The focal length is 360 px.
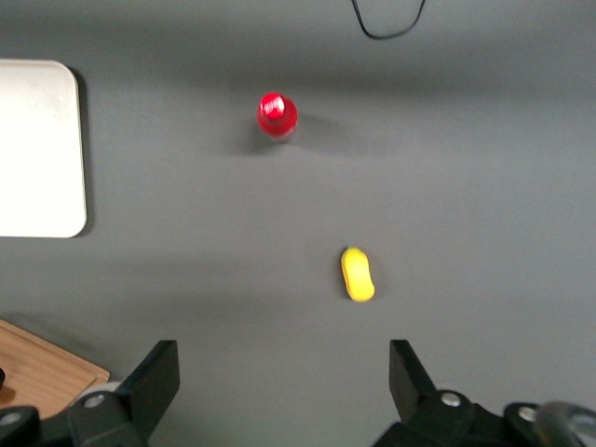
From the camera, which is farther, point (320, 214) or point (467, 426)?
point (320, 214)

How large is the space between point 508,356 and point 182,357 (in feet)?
1.84

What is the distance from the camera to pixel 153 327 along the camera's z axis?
0.60 metres

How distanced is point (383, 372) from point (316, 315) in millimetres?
158

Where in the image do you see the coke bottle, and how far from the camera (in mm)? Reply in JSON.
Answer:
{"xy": [277, 115], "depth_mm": 380}

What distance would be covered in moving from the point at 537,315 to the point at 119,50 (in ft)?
2.62

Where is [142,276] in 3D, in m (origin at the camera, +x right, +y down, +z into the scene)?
(-0.264, 0.086, 0.588)

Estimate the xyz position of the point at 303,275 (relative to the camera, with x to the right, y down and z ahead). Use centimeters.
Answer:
(0.1, 8.4, 59.0)

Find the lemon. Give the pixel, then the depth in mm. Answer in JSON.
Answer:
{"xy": [358, 275], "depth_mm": 540}

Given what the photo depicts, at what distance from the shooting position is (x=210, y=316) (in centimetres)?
59.9

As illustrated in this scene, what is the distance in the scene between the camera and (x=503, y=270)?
0.59 m

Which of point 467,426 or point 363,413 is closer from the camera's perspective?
point 467,426

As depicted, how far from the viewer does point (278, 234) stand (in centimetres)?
58.0

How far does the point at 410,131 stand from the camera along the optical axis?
1.835 feet

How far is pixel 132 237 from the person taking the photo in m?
0.58

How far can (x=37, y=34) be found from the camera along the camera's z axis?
1.749ft

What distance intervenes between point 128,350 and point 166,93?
0.43 metres

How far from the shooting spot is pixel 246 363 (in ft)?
2.01
